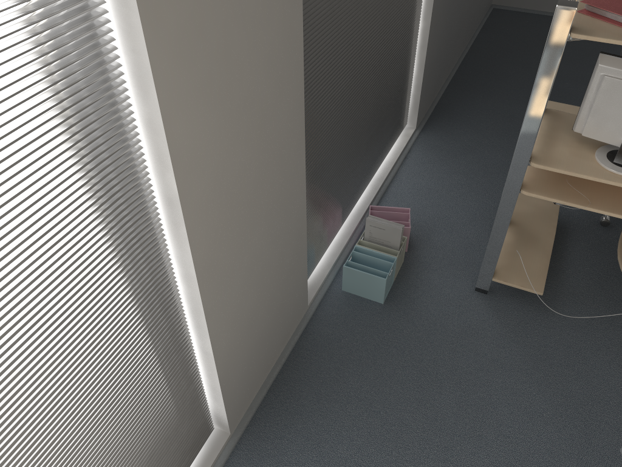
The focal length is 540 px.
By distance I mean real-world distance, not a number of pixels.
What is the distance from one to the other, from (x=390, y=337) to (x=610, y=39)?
1.65 metres

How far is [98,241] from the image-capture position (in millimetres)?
1319

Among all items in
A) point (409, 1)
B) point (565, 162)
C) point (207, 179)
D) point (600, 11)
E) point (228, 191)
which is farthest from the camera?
point (409, 1)

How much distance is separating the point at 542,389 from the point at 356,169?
5.13 ft

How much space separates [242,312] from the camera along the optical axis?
2100mm

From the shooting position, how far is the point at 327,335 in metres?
2.81

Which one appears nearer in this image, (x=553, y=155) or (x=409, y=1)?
(x=553, y=155)

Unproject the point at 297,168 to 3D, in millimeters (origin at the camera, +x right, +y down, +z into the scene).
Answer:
(-54, -266, 2215)

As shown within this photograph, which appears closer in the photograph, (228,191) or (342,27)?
(228,191)

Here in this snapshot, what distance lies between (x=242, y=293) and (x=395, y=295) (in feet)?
4.00

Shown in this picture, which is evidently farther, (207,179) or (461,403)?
(461,403)

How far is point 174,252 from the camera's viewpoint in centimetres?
166

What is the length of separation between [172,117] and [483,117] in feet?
11.9

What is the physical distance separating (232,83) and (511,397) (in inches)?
76.3

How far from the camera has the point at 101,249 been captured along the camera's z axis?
1350mm

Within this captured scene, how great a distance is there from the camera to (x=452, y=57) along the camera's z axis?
4.89 m

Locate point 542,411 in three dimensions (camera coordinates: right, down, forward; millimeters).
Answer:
(1067, 818, 2479)

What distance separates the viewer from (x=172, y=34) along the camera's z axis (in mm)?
1268

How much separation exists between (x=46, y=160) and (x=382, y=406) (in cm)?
190

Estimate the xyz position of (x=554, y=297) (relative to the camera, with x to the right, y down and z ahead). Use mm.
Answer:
(1351, 356, 2991)

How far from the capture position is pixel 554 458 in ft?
7.60

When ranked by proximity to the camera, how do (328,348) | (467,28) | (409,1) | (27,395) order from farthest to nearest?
(467,28) → (409,1) → (328,348) → (27,395)

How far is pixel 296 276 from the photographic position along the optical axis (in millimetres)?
2575
